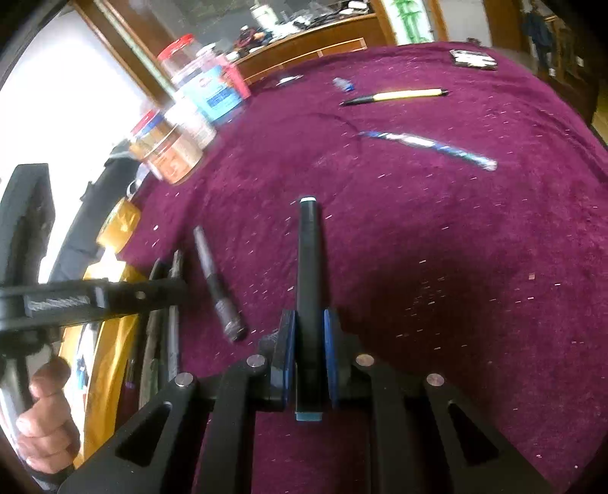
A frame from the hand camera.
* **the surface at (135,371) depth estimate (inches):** 6.3
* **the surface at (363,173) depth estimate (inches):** 7.0
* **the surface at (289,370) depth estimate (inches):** 3.0
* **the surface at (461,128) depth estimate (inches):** 6.2
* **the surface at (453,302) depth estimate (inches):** 4.1
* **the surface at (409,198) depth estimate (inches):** 5.8
